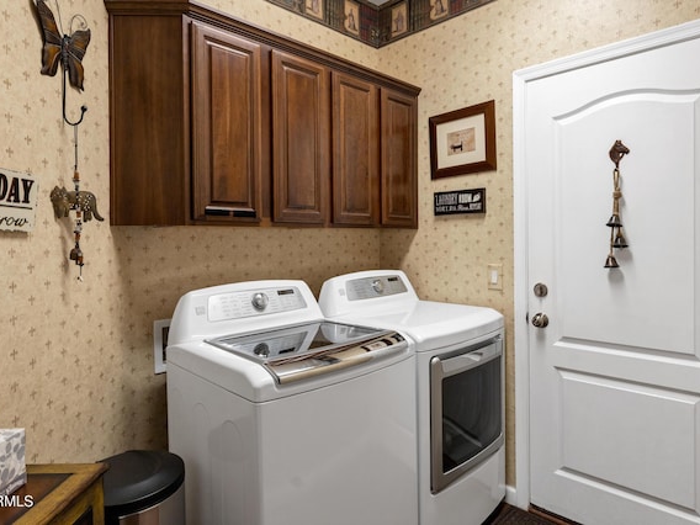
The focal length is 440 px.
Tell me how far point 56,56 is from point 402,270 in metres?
2.00

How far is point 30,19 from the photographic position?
1289mm

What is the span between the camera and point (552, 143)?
209 centimetres

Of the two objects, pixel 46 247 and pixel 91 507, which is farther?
pixel 46 247

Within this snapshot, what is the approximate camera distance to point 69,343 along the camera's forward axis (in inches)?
58.4

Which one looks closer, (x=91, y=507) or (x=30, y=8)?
(x=91, y=507)

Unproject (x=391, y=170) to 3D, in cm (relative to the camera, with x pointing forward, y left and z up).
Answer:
(244, -23, 51)

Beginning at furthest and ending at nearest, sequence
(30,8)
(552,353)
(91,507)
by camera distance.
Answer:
(552,353), (30,8), (91,507)

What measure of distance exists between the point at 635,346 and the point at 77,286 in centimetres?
222

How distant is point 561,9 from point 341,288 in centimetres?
166

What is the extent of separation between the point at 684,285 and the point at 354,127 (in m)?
1.58

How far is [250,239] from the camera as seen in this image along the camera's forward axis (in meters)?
2.19

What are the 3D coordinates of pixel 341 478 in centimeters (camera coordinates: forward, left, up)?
(140, 3, -69)

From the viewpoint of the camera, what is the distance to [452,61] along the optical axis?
2442mm

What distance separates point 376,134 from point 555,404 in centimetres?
162

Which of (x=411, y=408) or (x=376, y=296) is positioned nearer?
(x=411, y=408)

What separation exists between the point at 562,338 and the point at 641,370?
0.33 m

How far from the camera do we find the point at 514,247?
87.3 inches

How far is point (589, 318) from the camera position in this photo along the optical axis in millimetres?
2012

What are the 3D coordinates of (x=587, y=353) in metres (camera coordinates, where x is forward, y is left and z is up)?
(2.02, -1.08, -0.41)

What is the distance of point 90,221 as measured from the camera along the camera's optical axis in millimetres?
1554

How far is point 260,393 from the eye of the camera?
1.21 meters

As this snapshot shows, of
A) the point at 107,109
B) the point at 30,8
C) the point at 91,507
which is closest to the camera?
the point at 91,507
